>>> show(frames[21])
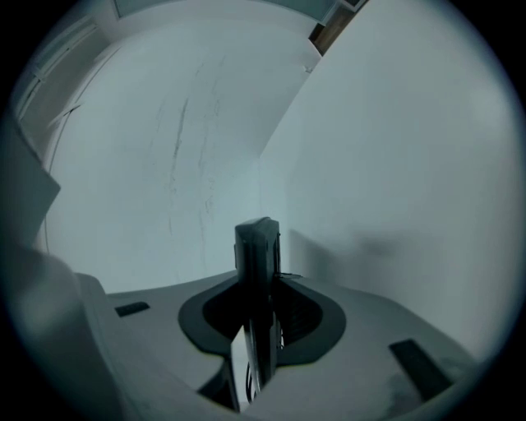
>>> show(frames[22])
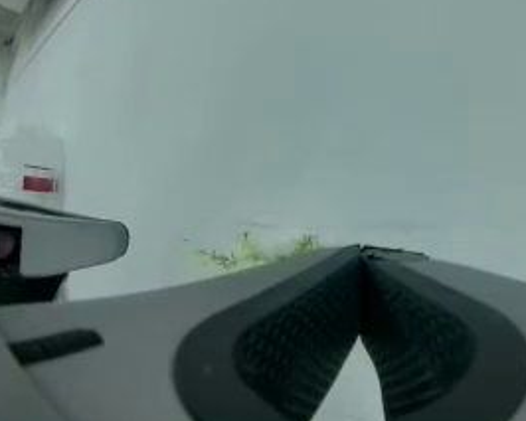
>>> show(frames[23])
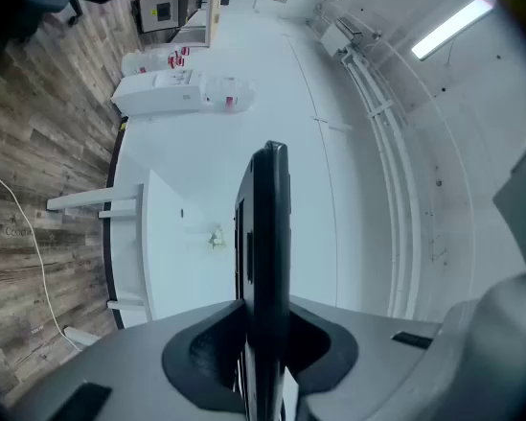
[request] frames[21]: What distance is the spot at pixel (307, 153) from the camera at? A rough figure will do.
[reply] 18 centimetres
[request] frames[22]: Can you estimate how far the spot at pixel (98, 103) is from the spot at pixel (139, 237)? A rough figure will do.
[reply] 61 centimetres
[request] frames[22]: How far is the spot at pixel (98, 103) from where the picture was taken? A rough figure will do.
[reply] 113 centimetres
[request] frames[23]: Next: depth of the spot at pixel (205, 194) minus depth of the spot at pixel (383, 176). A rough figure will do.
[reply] -64 centimetres
